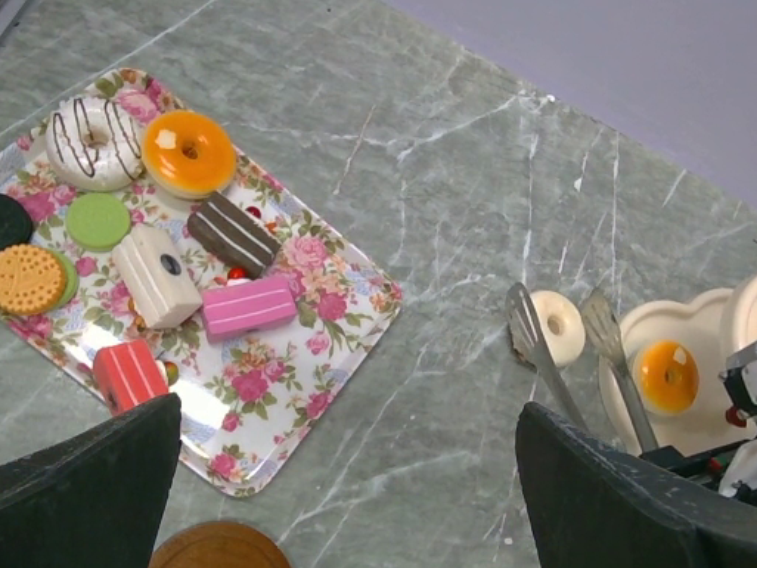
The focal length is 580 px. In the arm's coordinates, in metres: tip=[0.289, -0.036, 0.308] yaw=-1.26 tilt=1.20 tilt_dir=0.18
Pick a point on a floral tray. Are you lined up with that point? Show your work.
Floral tray: at (256, 391)
Going straight down, the gripper lands at: (228, 478)
Gap right in the picture ≈ 0.016 m
Gap up in the picture ≈ 0.065 m
Picture right, in the arm's axes = (cos(yaw), sin(yaw)) = (cos(-1.26), sin(-1.26)) = (0.306, -0.952)
Picture up, in the arm's axes = (-sin(yaw), cos(yaw)) = (0.952, 0.306)
Move = gap right * picture right + gap up * picture up = 0.016 * (0.306, -0.952) + 0.065 * (0.952, 0.306) = (0.067, 0.005) m
New position = tip + move = (0.289, -0.036) + (0.067, 0.005) = (0.356, -0.031) m
Length of the move = sqrt(0.067^2 + 0.005^2) = 0.067 m
Lined up (within 0.02 m)? 0.067 >= 0.02, so no
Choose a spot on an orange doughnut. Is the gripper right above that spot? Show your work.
Orange doughnut: at (189, 158)
Going straight down, the gripper lands at: (228, 478)
Gap right in the picture ≈ -0.052 m
Gap up in the picture ≈ 0.240 m
Picture right, in the arm's axes = (cos(yaw), sin(yaw)) = (cos(-1.26), sin(-1.26)) = (0.306, -0.952)
Picture up, in the arm's axes = (-sin(yaw), cos(yaw)) = (0.952, 0.306)
Move = gap right * picture right + gap up * picture up = -0.052 * (0.306, -0.952) + 0.240 * (0.952, 0.306) = (0.213, 0.123) m
New position = tip + move = (0.289, -0.036) + (0.213, 0.123) = (0.502, 0.087) m
Length of the move = sqrt(0.213^2 + 0.123^2) = 0.246 m
Lined up (within 0.02 m)? 0.246 >= 0.02, so no
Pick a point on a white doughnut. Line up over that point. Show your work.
White doughnut: at (95, 154)
Going straight down, the gripper lands at: (228, 478)
Gap right in the picture ≈ -0.115 m
Gap up in the picture ≈ 0.220 m
Picture right, in the arm's axes = (cos(yaw), sin(yaw)) = (cos(-1.26), sin(-1.26)) = (0.306, -0.952)
Picture up, in the arm's axes = (-sin(yaw), cos(yaw)) = (0.952, 0.306)
Move = gap right * picture right + gap up * picture up = -0.115 * (0.306, -0.952) + 0.220 * (0.952, 0.306) = (0.174, 0.177) m
New position = tip + move = (0.289, -0.036) + (0.174, 0.177) = (0.463, 0.141) m
Length of the move = sqrt(0.174^2 + 0.177^2) = 0.248 m
Lined up before moving (within 0.02 m)? 0.248 >= 0.02, so no
